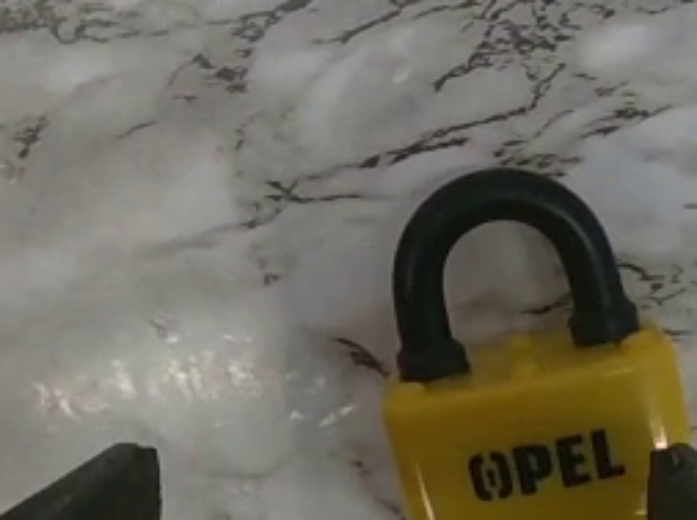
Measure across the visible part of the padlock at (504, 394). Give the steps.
True span ≈ 4.3 cm
Edge pixels: (387, 394), (684, 394)
Apparent span = 684 − 387 = 297 px
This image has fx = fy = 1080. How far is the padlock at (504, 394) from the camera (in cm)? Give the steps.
Depth = focal length × true span ÷ apparent span = 1080 × 4.3 ÷ 297 = 15.6 cm
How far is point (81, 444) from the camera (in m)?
0.19
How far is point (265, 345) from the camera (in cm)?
18.1
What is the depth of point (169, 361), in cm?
18.3
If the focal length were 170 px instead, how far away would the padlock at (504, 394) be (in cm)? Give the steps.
Depth = focal length × true span ÷ apparent span = 170 × 4.3 ÷ 297 = 2.5 cm
